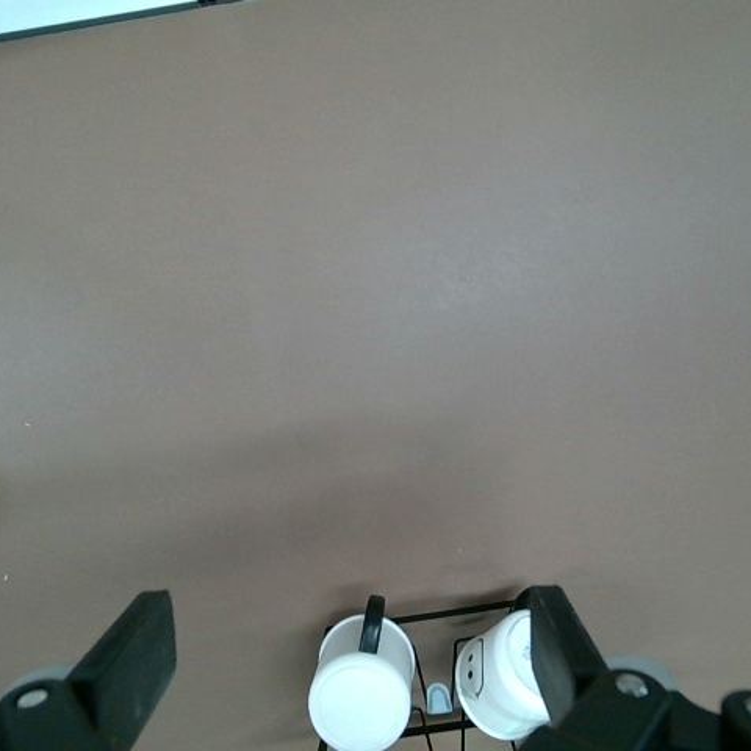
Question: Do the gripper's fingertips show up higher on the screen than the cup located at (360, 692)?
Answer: yes

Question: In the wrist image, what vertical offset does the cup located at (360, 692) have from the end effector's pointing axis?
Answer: 0.249 meters down

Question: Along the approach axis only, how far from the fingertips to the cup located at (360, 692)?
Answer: ~0.325 meters

